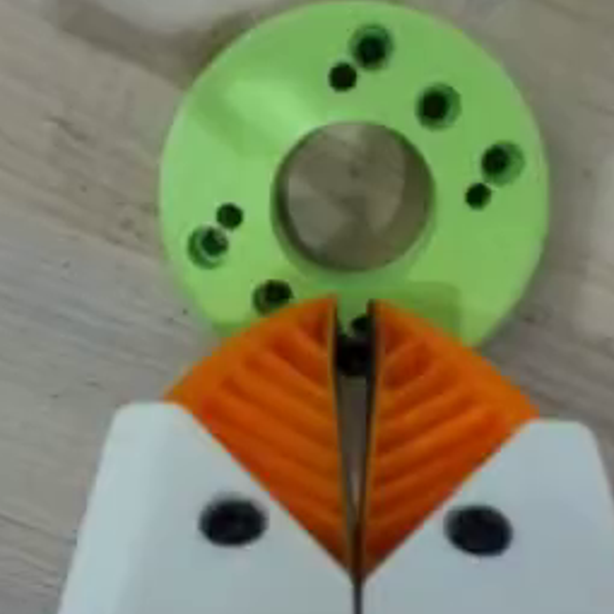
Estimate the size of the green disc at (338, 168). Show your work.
Actual span ≈ 8.8 cm
Edges: (163, 161), (546, 177)
Span in the image = √((546 - 163)² + (177 - 161)²) = 383 px
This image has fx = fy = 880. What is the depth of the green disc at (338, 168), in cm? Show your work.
Distance from the camera = focal length · actual span / span in the image = 880 · 8.8 / 383 = 20.2 cm
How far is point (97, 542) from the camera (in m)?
0.136
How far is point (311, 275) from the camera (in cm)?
21.2
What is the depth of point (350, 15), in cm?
19.1
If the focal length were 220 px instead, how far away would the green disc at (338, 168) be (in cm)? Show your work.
Distance from the camera = focal length · actual span / span in the image = 220 · 8.8 / 383 = 5.1 cm
